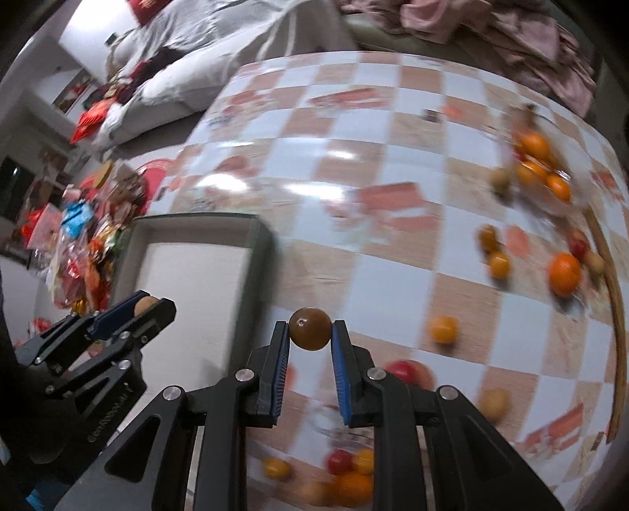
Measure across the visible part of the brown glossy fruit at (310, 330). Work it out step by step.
Actual span ≈ 2.2 cm
Opposite edges: (310, 307), (310, 350)
Span in the image = 350 − 307 = 43 px
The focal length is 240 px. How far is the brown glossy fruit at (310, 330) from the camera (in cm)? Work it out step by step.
Distance from the camera = focal length × actual span / span in the image = 240 × 2.2 / 43 = 12.3 cm
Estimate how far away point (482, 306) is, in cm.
15.6
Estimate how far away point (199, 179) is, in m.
0.288
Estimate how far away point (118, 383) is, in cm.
7.3
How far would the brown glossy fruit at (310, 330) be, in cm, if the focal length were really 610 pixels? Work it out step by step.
Distance from the camera = focal length × actual span / span in the image = 610 × 2.2 / 43 = 31.2 cm
